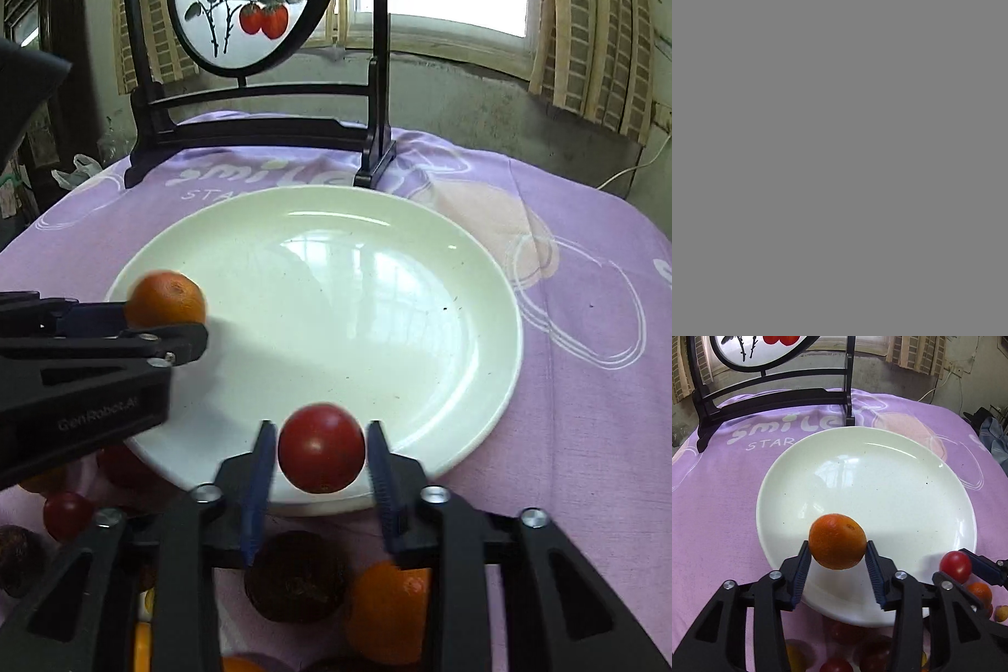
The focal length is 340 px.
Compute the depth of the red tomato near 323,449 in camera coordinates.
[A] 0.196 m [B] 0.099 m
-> [B]
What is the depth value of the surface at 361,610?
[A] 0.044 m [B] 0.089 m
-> [B]
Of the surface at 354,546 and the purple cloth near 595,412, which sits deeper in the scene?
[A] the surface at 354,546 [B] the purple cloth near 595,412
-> [B]
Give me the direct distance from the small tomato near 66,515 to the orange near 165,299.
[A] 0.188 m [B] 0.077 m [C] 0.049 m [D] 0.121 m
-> [D]
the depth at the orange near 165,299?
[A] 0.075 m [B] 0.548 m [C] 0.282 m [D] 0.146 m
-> [D]
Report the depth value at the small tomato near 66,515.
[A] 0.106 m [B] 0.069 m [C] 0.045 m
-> [A]
